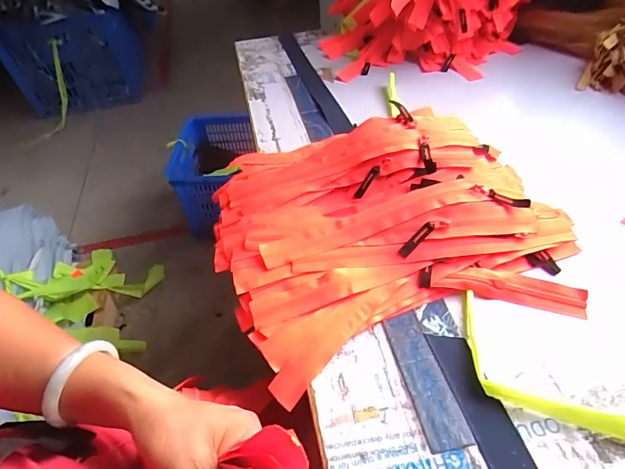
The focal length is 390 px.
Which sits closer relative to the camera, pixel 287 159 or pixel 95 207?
pixel 287 159

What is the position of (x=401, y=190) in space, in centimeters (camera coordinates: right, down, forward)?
(10.9, -5.4, 47.8)

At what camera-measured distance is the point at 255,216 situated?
0.49m

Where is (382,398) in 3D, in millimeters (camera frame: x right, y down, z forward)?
(65, 152, 362)

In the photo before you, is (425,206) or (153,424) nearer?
(153,424)

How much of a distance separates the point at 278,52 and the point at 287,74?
0.12 metres

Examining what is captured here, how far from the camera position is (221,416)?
291mm

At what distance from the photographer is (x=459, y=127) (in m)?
0.53

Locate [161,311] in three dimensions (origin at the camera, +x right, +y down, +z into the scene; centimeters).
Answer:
(-53.4, 27.3, 137.3)

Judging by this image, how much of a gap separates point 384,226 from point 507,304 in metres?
0.16

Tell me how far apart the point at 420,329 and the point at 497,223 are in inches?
6.13

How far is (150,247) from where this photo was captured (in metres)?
1.50

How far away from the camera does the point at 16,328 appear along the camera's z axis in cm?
32.5

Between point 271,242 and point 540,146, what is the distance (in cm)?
67.2

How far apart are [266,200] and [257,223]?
4.4cm

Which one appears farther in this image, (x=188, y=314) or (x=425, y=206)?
(x=188, y=314)

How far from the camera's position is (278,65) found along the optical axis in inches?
34.50

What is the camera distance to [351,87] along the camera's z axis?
808 mm

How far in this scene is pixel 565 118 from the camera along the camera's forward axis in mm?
777

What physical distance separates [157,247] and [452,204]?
4.275 feet

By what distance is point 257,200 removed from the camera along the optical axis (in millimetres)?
516

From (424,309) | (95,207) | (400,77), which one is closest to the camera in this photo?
(424,309)

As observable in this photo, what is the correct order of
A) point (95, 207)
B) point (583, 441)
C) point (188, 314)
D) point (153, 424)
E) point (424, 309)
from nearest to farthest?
point (153, 424) → point (583, 441) → point (424, 309) → point (188, 314) → point (95, 207)
